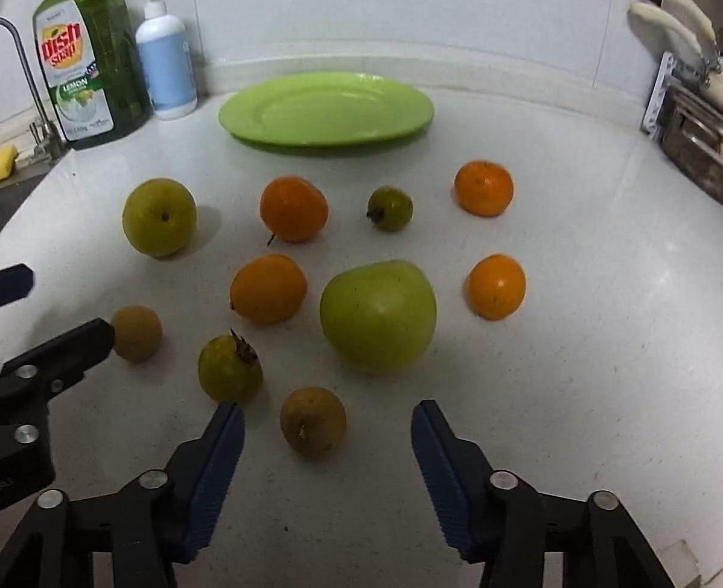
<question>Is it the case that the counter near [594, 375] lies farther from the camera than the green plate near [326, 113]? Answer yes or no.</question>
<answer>no</answer>
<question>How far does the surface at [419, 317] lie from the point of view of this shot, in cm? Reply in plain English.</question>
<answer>From where the picture was taken, the surface at [419, 317] is about 14.3 cm away.</answer>
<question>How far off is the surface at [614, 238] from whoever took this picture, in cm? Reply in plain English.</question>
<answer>The surface at [614, 238] appears at a camera distance of 25.2 cm.</answer>
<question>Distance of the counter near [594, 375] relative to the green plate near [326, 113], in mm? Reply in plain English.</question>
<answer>Going straight from the green plate near [326, 113] to the counter near [594, 375] covers 336 mm.</answer>
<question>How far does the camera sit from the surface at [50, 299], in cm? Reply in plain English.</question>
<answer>The surface at [50, 299] appears at a camera distance of 18.7 cm.</answer>
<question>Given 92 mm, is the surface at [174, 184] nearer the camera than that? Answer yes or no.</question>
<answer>no</answer>
